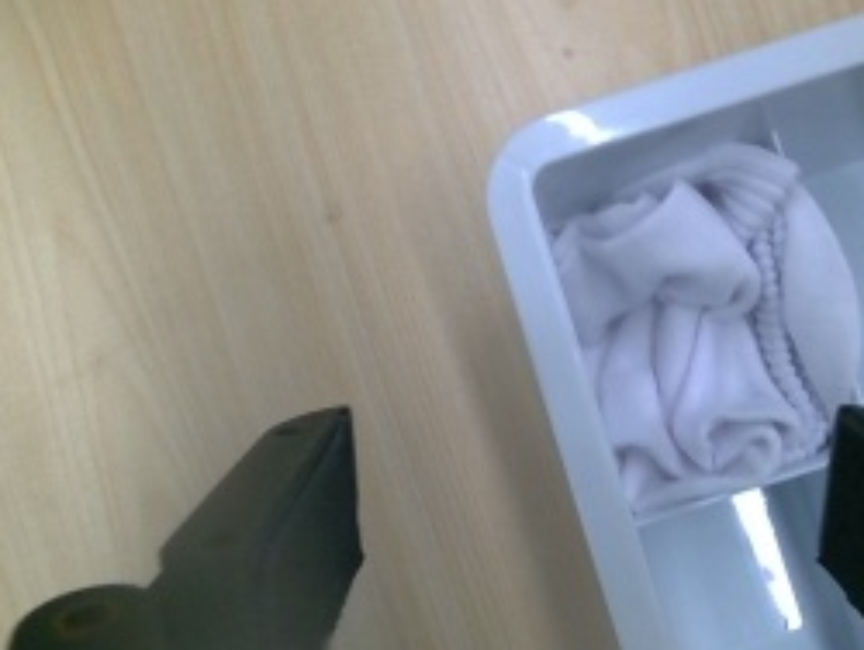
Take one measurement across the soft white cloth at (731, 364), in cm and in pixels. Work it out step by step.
True span: about 7.0 cm
Endpoints: (670, 170), (767, 476)
Span in pixels = sqrt((767 - 670)^2 + (476 - 170)^2) = 321 px
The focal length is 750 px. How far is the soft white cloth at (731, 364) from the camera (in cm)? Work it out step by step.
Depth = focal length * true span / span in pixels = 750 * 7.0 / 321 = 16.4 cm
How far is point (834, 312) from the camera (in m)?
0.163
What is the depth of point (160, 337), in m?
0.222
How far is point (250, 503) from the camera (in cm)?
7.8
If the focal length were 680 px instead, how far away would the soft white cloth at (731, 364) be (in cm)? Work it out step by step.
Depth = focal length * true span / span in pixels = 680 * 7.0 / 321 = 14.8 cm
